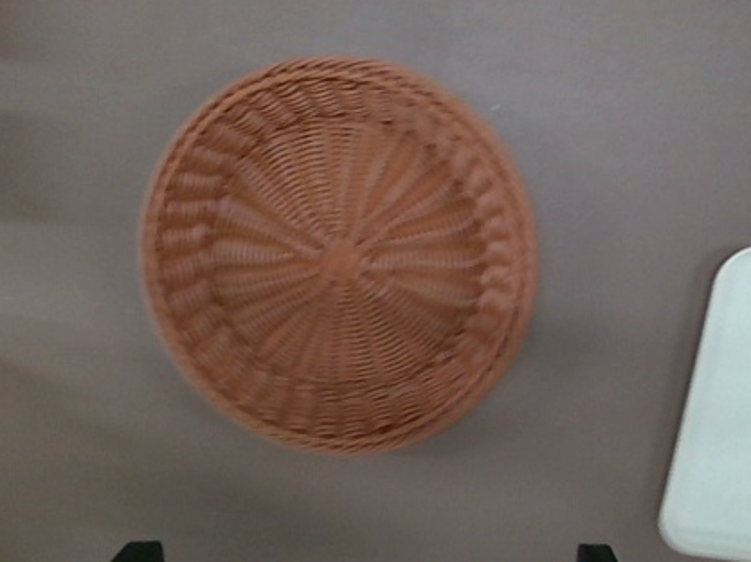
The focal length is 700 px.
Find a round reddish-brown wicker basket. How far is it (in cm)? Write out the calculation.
Position in the image: (341, 240)
Edge pixels: (339, 58), (339, 453)
Size in pixels = 453 - 58 = 395 px
Actual size ≈ 28.9 cm
Depth = focal length × actual size / size in pixels = 700 × 28.9 / 395 = 51.2 cm
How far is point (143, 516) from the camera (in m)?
0.629
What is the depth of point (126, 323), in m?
0.589
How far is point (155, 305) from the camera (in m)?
0.528
